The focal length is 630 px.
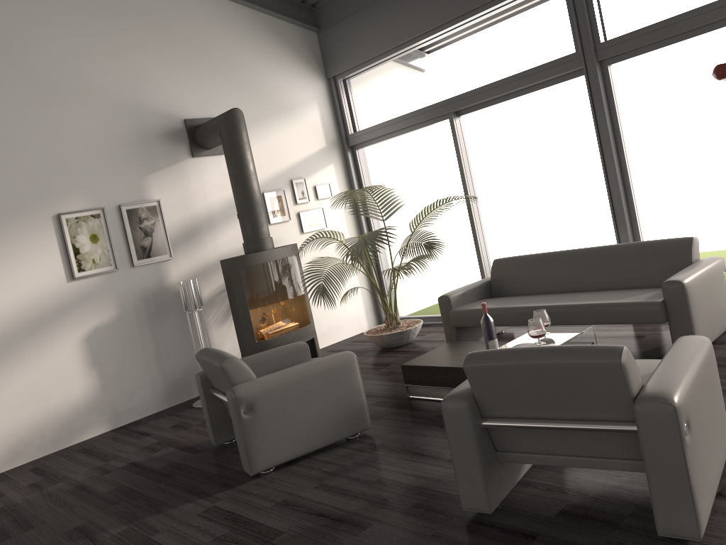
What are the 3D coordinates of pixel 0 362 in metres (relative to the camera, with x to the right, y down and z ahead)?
(-2.86, 0.90, 4.96)

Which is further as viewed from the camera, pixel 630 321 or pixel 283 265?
pixel 283 265

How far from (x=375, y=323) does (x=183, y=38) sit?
3869 mm

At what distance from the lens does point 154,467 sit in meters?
4.24

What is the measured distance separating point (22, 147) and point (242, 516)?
3.74 m

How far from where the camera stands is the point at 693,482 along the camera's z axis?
84.8 inches

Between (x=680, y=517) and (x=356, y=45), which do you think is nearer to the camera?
(x=680, y=517)

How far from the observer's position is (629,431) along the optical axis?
89.5 inches

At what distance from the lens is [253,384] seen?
144 inches

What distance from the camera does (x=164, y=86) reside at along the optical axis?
615 cm

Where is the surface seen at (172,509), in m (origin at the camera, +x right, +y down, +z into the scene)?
(-1.05, 1.44, 3.46)

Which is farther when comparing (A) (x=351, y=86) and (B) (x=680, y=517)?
(A) (x=351, y=86)

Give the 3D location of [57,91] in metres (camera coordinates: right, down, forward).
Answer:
(-2.66, -1.36, 5.47)

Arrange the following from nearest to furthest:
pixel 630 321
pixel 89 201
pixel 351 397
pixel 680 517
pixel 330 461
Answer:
1. pixel 680 517
2. pixel 330 461
3. pixel 351 397
4. pixel 630 321
5. pixel 89 201

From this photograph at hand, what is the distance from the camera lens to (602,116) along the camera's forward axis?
5.30 m

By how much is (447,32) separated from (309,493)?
191 inches

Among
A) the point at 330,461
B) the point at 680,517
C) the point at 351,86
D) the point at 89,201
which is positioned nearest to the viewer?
the point at 680,517

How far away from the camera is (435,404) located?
4310 mm

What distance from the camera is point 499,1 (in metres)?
5.81

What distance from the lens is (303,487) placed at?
338cm

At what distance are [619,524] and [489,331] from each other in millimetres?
1872

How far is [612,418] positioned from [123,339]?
4.50m

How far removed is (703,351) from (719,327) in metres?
2.03
